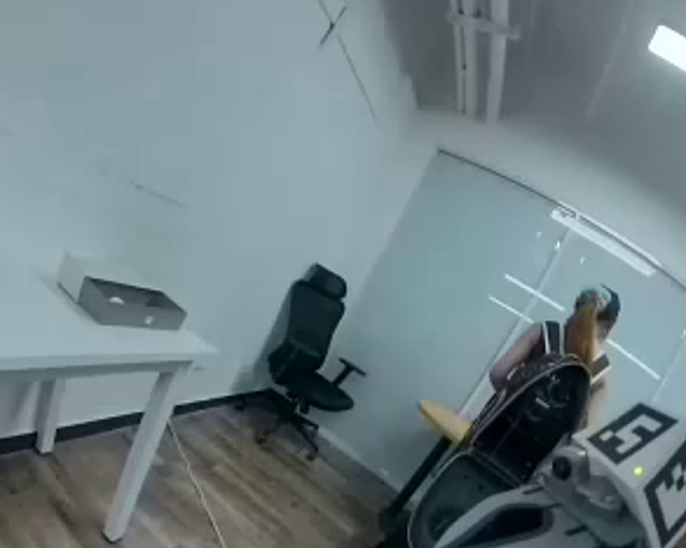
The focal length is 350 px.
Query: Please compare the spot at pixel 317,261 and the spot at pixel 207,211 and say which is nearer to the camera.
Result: Depth-wise, of the spot at pixel 317,261 and the spot at pixel 207,211, the nearer is the spot at pixel 207,211.
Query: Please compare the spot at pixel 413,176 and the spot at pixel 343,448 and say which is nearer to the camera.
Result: Depth-wise, of the spot at pixel 413,176 and the spot at pixel 343,448, the nearer is the spot at pixel 343,448.
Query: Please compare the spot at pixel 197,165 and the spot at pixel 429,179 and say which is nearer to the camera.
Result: Depth-wise, of the spot at pixel 197,165 and the spot at pixel 429,179, the nearer is the spot at pixel 197,165.
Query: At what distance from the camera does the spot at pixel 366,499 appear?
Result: Measured from the camera, the spot at pixel 366,499 is 6.3 feet away.
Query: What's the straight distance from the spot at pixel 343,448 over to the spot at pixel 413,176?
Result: A string stretched from the spot at pixel 343,448 to the spot at pixel 413,176 would measure 7.0 feet.
